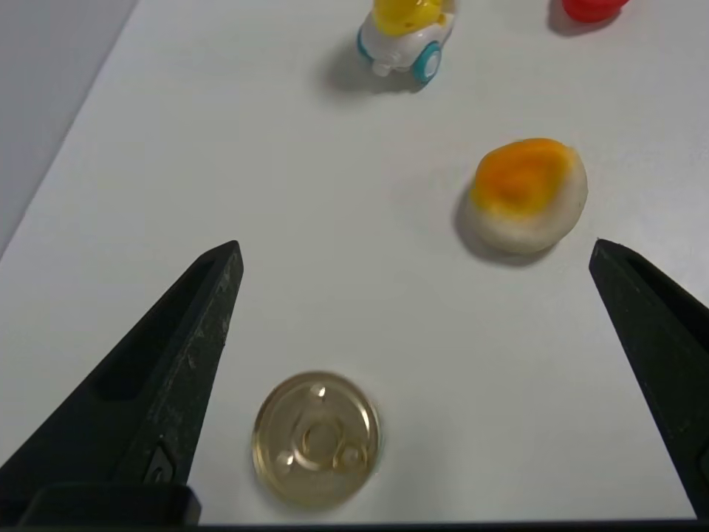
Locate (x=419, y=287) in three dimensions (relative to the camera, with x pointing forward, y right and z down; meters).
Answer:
(0.282, 0.039, 0.012)

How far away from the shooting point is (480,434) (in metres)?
0.248

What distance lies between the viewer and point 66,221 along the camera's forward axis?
36.9 cm

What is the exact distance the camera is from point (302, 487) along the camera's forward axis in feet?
0.764

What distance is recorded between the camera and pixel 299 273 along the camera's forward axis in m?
0.304

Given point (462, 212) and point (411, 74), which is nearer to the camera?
point (462, 212)

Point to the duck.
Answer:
(402, 33)

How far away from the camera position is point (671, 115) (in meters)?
0.272

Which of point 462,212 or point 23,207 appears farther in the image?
point 23,207

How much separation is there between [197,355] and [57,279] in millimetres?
320

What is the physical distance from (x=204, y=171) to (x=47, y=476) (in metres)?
0.308

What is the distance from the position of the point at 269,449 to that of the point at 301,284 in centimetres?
10.2

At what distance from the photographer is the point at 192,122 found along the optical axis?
1.206ft

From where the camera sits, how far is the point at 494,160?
25.6cm

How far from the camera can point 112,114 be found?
393mm

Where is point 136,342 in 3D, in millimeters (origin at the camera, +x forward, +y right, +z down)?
(87, -39, 14)

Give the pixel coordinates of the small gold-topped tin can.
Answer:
(315, 437)

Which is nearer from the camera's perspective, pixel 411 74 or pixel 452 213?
pixel 452 213

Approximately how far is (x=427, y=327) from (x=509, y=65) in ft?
0.604
